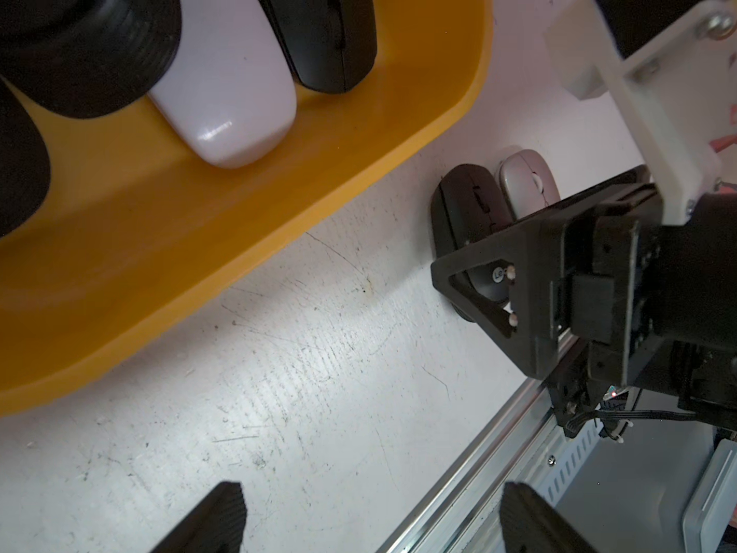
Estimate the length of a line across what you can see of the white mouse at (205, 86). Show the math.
Real size: about 5.4 cm
Opposite edges: (159, 108), (281, 51)
Size in the image = sqrt((281 - 159)^2 + (108 - 51)^2) = 135 px
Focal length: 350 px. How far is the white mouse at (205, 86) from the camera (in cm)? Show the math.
Distance from the camera = focal length * real size / size in the image = 350 * 5.4 / 135 = 14.0 cm
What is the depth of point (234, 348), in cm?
16.7
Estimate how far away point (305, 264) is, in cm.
18.3
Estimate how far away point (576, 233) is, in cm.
13.8
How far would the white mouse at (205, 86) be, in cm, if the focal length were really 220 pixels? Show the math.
Distance from the camera = focal length * real size / size in the image = 220 * 5.4 / 135 = 8.8 cm
